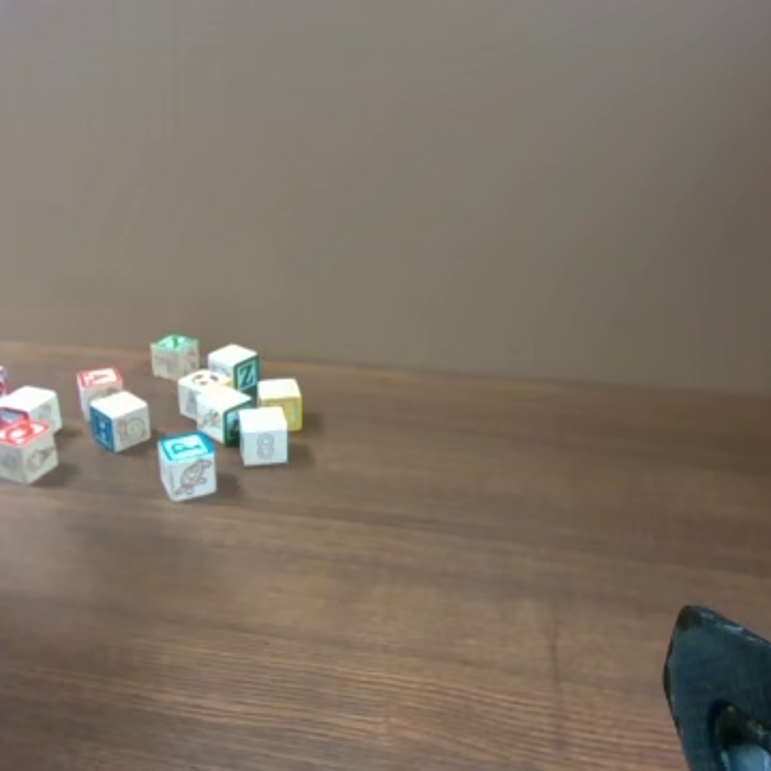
Compute the lateral displacement of the letter cube seen at [121, 429] from the center of the fingertips. Measure in millimetres.
Left: 149 mm
In this wrist-cam shot, is the bee cube seen at [260, 420] on the left or the right side of the fingers?
Left
How far forward, along the gripper's axis, is the bee cube seen at [260, 420] from the tips of the jaws? Measure in millimetres.
Approx. 345 mm
How far in front of the end effector tip, along its axis, is the letter cube seen at [121, 429]? Measure in millimetres.
Approx. 353 mm
